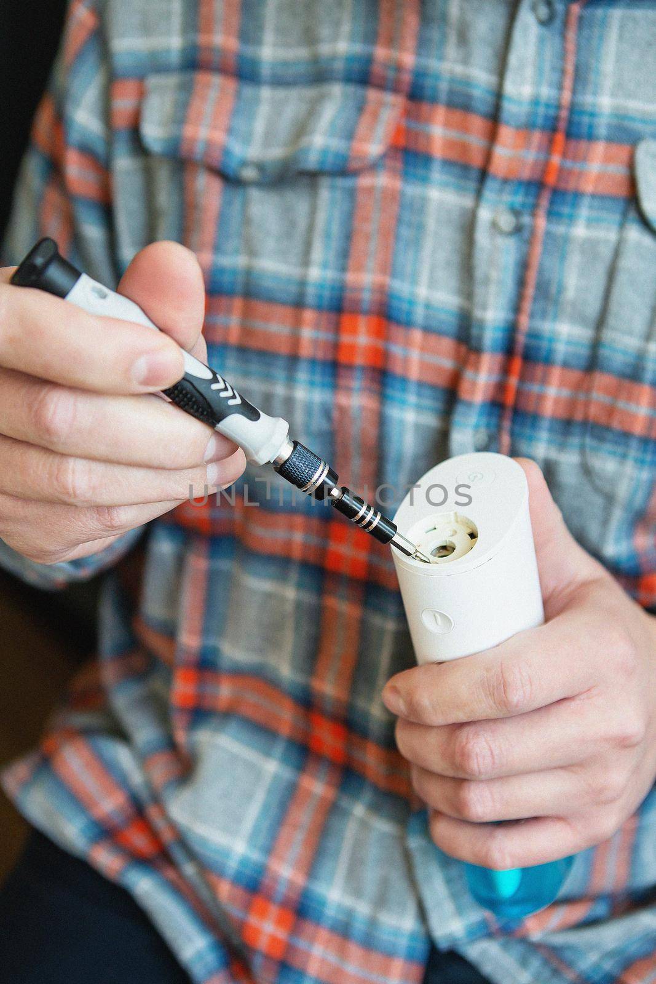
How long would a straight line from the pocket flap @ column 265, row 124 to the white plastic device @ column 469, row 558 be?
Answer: 23.5 centimetres
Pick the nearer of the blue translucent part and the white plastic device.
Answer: the white plastic device
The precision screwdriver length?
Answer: 17.0 centimetres
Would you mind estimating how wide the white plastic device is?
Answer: 5.0 centimetres
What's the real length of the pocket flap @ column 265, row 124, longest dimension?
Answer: 11.1 centimetres
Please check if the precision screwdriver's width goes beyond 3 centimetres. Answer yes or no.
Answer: no
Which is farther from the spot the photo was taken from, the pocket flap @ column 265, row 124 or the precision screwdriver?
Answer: the pocket flap
